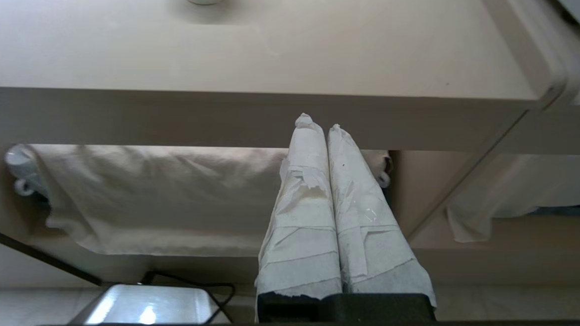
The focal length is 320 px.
closest to cam between the point at [555, 182] and the point at [10, 100]?
=> point at [10, 100]
Looking at this photo, what's the depth of the point at [239, 182]? I need it in m.
=> 0.655
The point at [170, 83] is how far from the camera? I need it in m.
=> 0.302
Along the viewing direction, how far away is the point at [154, 19]? I need it in m.
=> 0.354
Is the distance from the camera to the point at [498, 8] smaller than the distance from the camera to the point at [501, 183]?
=> Yep
